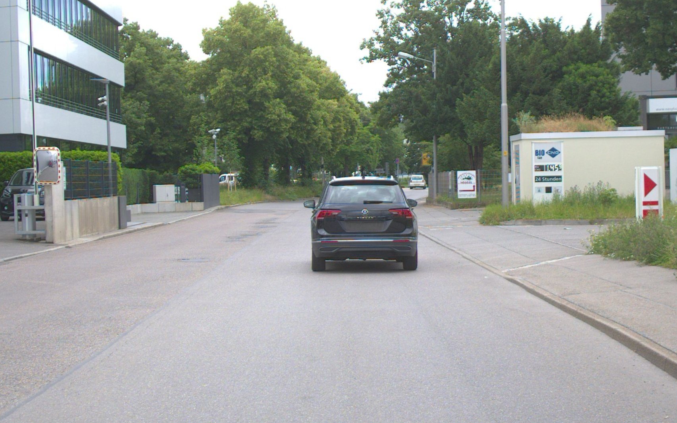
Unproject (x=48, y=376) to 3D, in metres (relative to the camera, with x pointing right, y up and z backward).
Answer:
(-2.33, -1.32, -10.98)

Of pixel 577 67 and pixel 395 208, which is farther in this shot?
pixel 577 67

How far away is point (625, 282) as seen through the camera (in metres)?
17.9

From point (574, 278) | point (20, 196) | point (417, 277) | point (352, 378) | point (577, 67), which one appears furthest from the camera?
point (577, 67)

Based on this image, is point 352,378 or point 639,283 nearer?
point 352,378

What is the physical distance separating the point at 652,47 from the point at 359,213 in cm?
3104

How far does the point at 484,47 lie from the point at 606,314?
5961 cm

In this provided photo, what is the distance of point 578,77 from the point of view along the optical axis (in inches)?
2468

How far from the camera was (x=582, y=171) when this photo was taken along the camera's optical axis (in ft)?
151

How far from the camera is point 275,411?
907 centimetres

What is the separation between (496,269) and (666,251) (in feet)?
12.6

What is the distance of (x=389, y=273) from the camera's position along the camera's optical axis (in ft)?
73.8

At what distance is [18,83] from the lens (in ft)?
175

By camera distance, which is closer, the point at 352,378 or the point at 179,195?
the point at 352,378

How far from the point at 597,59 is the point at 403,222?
43.6 m

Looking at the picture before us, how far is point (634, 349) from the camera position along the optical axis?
39.1 ft

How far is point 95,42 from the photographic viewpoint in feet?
218

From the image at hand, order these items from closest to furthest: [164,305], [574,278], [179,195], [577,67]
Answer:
[164,305], [574,278], [577,67], [179,195]

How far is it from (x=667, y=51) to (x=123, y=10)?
35392 millimetres

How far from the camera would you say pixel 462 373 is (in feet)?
35.1

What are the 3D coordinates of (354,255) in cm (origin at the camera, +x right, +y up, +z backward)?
(25, -70, -2215)

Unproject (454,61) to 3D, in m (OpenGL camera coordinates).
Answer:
(6.32, 8.09, -74.26)

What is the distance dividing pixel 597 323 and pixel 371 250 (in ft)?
27.4
